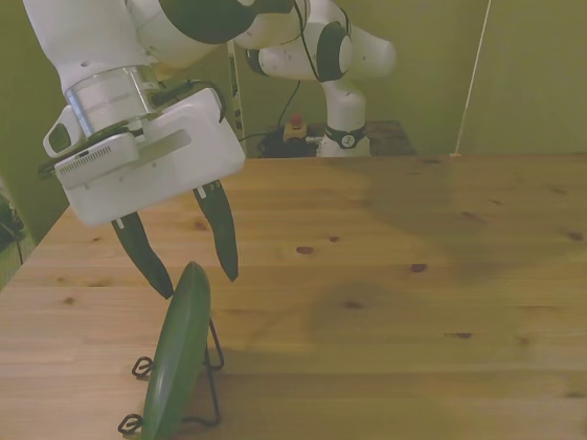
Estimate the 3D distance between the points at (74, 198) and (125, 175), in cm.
7.2
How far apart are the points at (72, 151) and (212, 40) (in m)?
0.178
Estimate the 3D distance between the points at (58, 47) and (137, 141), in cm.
10.3
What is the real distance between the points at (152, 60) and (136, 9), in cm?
4.9
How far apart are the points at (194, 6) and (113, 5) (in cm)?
7.2
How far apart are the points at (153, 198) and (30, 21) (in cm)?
19.1
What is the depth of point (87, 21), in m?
0.355
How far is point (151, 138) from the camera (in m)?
0.382
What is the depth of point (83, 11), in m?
0.353
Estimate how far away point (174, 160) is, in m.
0.379
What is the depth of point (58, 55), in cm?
36.3
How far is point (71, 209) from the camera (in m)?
0.430
